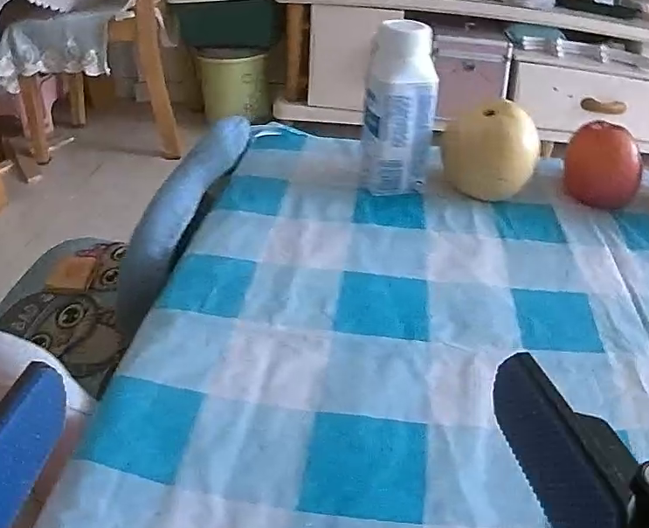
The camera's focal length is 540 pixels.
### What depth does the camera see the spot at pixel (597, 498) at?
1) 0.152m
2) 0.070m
2) 0.070m

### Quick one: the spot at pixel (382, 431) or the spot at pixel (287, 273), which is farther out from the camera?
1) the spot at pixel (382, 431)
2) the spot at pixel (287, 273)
2) the spot at pixel (287, 273)

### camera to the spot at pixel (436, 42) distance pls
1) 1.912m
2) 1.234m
2) 1.234m

